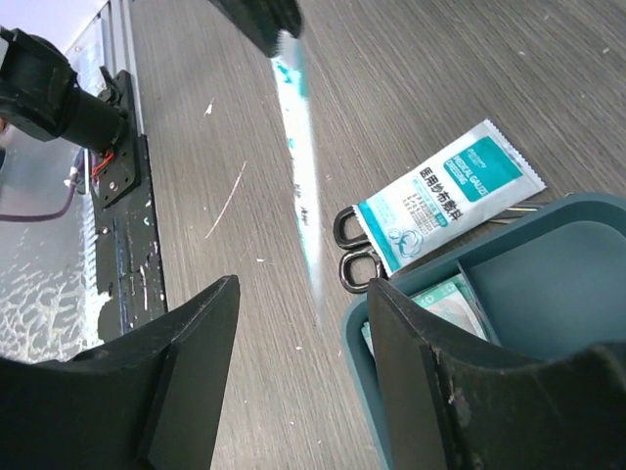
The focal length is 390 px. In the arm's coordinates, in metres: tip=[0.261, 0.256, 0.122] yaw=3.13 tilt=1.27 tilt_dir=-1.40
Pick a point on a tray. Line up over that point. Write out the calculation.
Tray: pixel (544, 278)
Going straight down, the gripper lands at: (393, 320)
Error right in the image ≈ 0.085 m
Error up in the image ≈ 0.014 m
Image right, in the arm's axes = (cos(yaw), sin(yaw)) = (cos(3.13), sin(3.13)) = (-1.000, 0.012)
Image up, in the arm's axes = (-sin(yaw), cos(yaw)) = (-0.012, -1.000)
Move = error right × image right + error up × image up = 0.085 × (-1.000, 0.012) + 0.014 × (-0.012, -1.000) = (-0.085, -0.013) m
Target = tip + move = (0.261, 0.256) + (-0.085, -0.013) = (0.176, 0.243) m
Length of the move = √((-0.085)² + (-0.013)²) = 0.086 m
Lined up before moving (within 0.02 m)? 0.086 ≥ 0.02, so no
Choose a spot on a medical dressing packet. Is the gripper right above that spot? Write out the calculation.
Medical dressing packet: pixel (479, 176)
Going straight down, the gripper lands at: (393, 320)
Error right in the image ≈ 0.063 m
Error up in the image ≈ 0.078 m
Image right, in the arm's axes = (cos(yaw), sin(yaw)) = (cos(3.13), sin(3.13)) = (-1.000, 0.012)
Image up, in the arm's axes = (-sin(yaw), cos(yaw)) = (-0.012, -1.000)
Move = error right × image right + error up × image up = 0.063 × (-1.000, 0.012) + 0.078 × (-0.012, -1.000) = (-0.064, -0.077) m
Target = tip + move = (0.261, 0.256) + (-0.064, -0.077) = (0.197, 0.179) m
Length of the move = √((-0.064)² + (-0.077)²) = 0.100 m
Lined up (within 0.02 m)? 0.100 ≥ 0.02, so no
